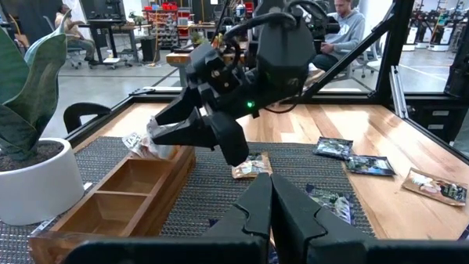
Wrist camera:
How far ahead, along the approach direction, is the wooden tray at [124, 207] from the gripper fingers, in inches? Around 6.5 inches.
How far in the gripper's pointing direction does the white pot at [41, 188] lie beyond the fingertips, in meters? Around 0.167 meters.
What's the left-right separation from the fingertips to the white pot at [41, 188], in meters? 0.263 meters to the left.
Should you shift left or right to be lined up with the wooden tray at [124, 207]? Left.
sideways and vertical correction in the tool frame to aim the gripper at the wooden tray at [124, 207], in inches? 6.5 inches to the left; 4.8 inches down.
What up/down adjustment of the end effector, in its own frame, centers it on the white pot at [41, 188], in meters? 0.098 meters down.
